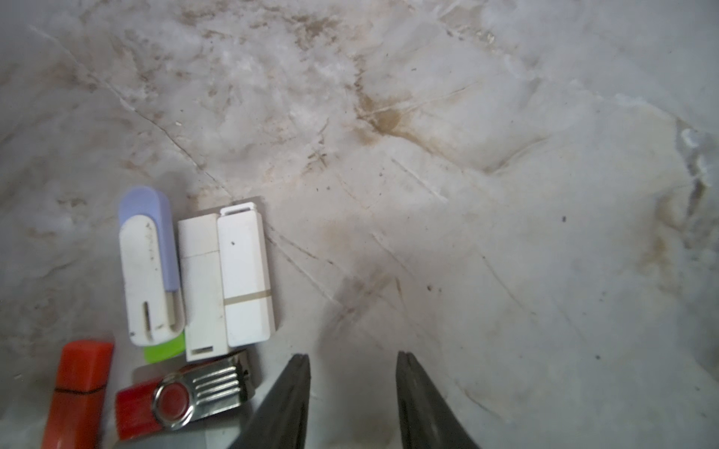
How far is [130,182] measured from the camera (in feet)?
0.41

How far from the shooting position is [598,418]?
0.10 meters

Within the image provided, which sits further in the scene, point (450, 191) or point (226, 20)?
point (226, 20)

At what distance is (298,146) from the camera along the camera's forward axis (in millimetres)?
122

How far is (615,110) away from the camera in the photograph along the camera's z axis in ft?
0.38

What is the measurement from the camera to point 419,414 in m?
0.07

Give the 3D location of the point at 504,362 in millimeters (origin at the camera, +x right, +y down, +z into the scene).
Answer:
(61, 53, 103)

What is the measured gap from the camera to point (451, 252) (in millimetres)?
110

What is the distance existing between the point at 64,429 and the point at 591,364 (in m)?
0.22

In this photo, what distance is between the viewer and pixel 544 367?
3.99 inches

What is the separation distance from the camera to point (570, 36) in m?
0.12

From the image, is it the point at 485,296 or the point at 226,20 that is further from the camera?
the point at 226,20

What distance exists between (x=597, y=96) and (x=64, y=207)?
261 millimetres

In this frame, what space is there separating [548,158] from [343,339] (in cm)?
11.8

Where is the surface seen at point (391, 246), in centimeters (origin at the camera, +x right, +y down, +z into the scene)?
(1.7, 0.9, 11.2)

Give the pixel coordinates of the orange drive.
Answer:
[78, 388]

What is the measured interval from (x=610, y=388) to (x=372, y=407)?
9.4 centimetres
